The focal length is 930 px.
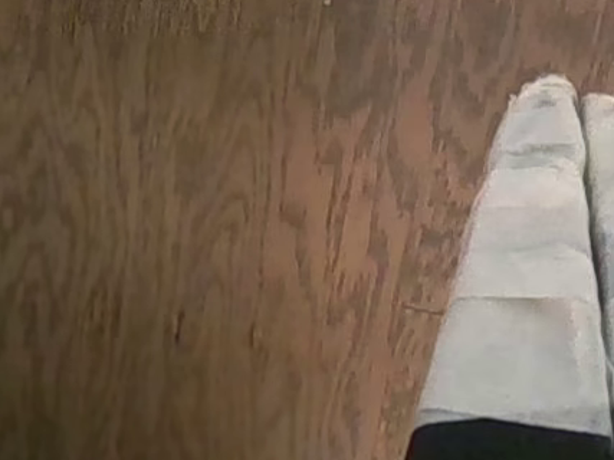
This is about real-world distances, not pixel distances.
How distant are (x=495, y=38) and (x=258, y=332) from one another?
222 mm

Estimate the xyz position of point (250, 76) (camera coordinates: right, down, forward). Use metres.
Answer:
(-0.031, -0.089, 0.552)

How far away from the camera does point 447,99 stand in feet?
1.747

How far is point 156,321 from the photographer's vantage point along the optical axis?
0.579m

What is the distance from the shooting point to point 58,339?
0.591m

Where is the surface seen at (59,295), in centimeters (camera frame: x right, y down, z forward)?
(-14.1, 3.7, 58.7)

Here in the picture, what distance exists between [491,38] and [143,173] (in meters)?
0.218

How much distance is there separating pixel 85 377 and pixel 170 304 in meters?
0.067

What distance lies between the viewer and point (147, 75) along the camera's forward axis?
56.3 centimetres

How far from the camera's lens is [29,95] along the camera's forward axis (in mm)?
577

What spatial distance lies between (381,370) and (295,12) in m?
0.216

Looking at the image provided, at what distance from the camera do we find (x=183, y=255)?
1.874 ft

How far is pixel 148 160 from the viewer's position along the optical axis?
569mm

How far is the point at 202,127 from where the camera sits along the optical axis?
1.840 feet

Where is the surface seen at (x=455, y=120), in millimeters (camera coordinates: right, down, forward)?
(86, -64, 533)

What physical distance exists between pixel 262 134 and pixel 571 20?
0.192m

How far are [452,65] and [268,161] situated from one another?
121 mm

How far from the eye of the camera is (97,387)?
0.590 metres
